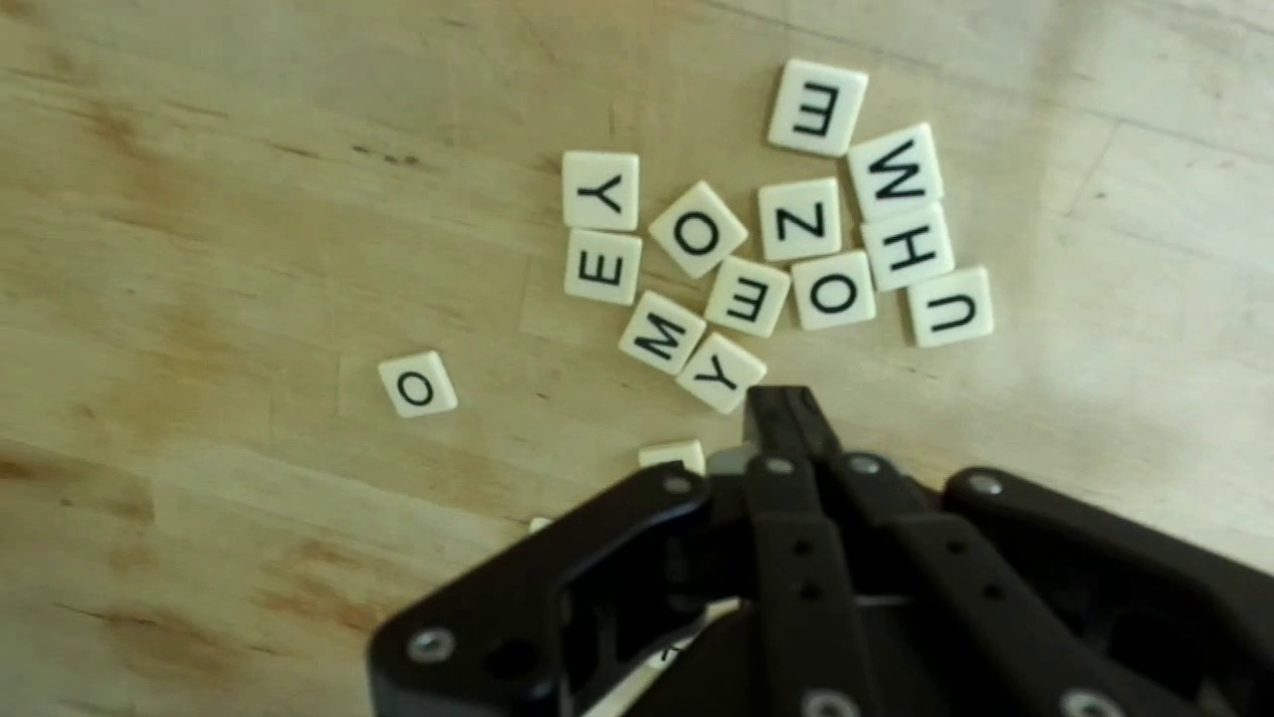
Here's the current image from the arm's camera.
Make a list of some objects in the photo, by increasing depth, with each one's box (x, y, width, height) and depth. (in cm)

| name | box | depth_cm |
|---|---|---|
| white letter tile | [768, 59, 100, 98] | 16.8 |
| white letter tile | [848, 123, 97, 99] | 17.1 |
| white letter tile | [757, 177, 85, 85] | 17.9 |
| white letter tile | [861, 204, 94, 88] | 18.0 |
| white letter tile | [561, 151, 78, 80] | 18.2 |
| white letter tile | [649, 181, 98, 98] | 18.4 |
| white letter tile | [908, 266, 86, 82] | 18.4 |
| white letter tile | [791, 251, 86, 80] | 18.6 |
| white letter tile | [705, 256, 86, 82] | 19.0 |
| white letter tile | [564, 229, 78, 77] | 19.1 |
| white letter tile | [619, 291, 88, 84] | 19.8 |
| white letter tile | [677, 334, 90, 80] | 20.1 |
| white letter tile | [378, 352, 80, 66] | 21.5 |

